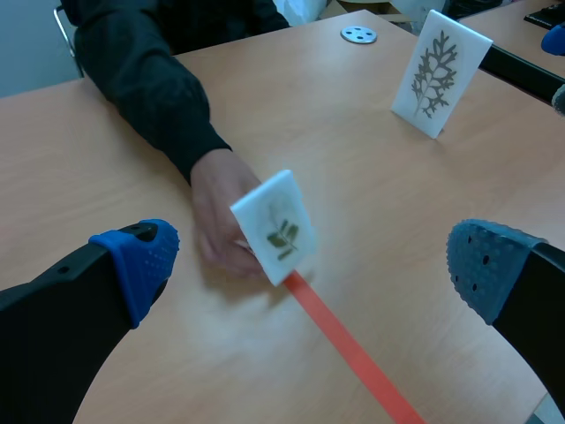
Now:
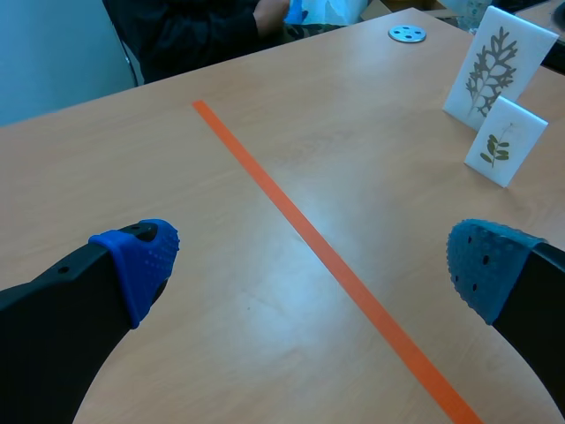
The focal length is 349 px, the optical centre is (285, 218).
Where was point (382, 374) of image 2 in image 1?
[325, 376]
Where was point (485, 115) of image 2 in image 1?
[429, 116]
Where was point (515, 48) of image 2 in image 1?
[454, 51]
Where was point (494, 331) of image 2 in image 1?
[435, 328]
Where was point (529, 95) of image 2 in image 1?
[469, 98]
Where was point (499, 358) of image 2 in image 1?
[438, 354]
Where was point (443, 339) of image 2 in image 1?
[386, 338]
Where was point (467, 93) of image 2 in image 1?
[413, 94]
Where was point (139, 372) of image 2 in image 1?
hidden
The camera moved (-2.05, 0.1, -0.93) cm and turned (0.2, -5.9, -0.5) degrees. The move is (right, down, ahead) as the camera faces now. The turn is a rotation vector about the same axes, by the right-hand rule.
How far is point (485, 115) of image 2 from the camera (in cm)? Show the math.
Match in image 1: (429, 116)
Lens distortion: small
Without the rotation = (429, 116) rotated by (-0.2, 5.9, 0.5) degrees = (474, 114)
Parallax in x = 474 - 485 = -11 px
Pixels from centre = 474 - 285 = 189 px
Depth = (focal length * move right - pixels from centre * move ahead) / parallax = (349 * (-2.05) - 189 * (-0.93)) / (-11) = (-715.45 - (-175.77)) / (-11) = -539.68 / (-11) = 49.1 cm
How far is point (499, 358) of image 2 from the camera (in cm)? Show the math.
Match in image 1: (438, 354)
Lens distortion: small
Without the rotation = (438, 354) rotated by (-0.2, 5.9, 0.5) degrees = (482, 364)
Parallax in x = 482 - 499 = -17 px
Pixels from centre = 482 - 285 = 197 px
Depth = (focal length * move right - pixels from centre * move ahead) / parallax = (349 * (-2.05) - 197 * (-0.93)) / (-17) = (-715.45 - (-183.21)) / (-17) = -532.24 / (-17) = 31.3 cm
